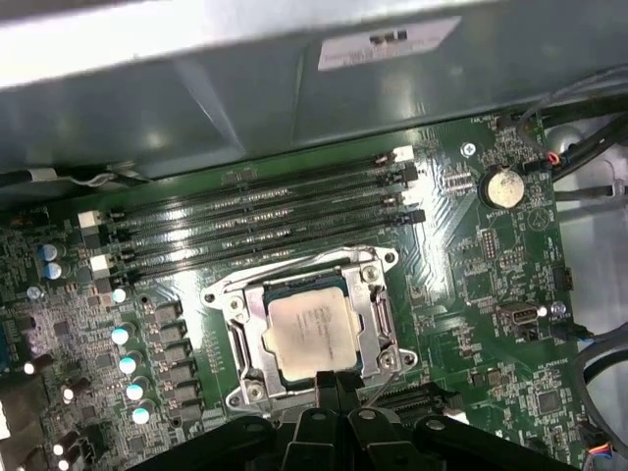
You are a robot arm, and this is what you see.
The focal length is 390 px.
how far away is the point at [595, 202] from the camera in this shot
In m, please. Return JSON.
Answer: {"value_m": 0.226}
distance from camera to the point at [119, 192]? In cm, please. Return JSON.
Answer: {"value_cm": 18.9}
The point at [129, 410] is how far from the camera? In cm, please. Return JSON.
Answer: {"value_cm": 19.7}
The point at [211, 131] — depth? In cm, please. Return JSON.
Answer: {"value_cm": 13.9}
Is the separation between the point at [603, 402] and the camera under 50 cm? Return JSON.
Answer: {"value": true}
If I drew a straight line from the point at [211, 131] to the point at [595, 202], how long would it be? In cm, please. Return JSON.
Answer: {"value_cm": 22.1}
